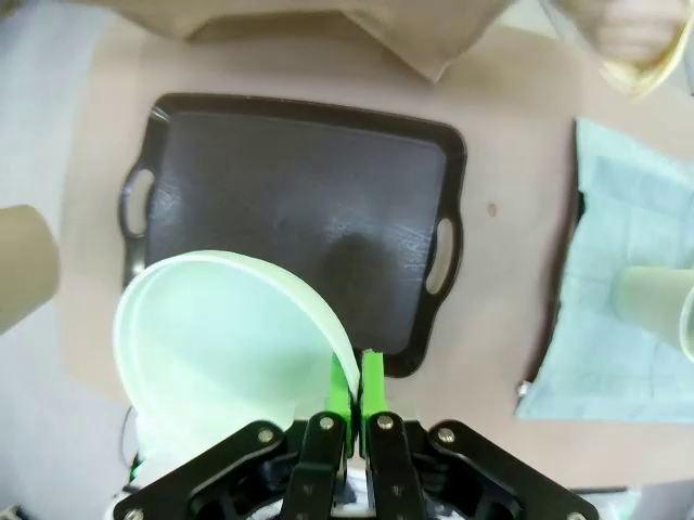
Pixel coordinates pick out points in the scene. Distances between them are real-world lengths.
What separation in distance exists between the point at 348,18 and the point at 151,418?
0.466 m

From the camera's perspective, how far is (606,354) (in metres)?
0.417

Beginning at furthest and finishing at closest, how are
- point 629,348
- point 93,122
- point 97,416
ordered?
point 97,416 > point 93,122 > point 629,348

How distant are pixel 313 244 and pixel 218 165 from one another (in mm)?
154

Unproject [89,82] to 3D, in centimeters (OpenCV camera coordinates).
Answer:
(-39.9, -28.4, 46.8)

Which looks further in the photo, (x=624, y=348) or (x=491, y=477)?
(x=624, y=348)

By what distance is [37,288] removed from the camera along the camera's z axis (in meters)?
0.179

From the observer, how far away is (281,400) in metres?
0.172

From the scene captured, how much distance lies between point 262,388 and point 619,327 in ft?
1.478

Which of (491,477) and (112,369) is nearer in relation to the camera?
(491,477)

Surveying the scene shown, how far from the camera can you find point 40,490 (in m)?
1.596

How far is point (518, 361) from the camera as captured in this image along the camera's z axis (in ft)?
1.451

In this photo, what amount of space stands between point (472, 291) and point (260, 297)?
337mm

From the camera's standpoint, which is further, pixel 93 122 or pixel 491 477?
pixel 93 122

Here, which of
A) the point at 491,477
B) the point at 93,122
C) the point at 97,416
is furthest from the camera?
the point at 97,416

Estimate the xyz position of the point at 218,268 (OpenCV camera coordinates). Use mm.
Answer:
(-51, 0, 149)

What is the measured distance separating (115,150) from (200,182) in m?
0.156

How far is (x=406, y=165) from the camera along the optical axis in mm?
431

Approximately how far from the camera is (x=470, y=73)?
41.3 centimetres

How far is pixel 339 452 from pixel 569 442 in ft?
1.638

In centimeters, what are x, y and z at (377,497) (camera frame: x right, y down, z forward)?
(0.7, 5.3, 8.0)

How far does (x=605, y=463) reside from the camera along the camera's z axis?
0.442 m

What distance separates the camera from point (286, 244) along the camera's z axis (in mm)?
455
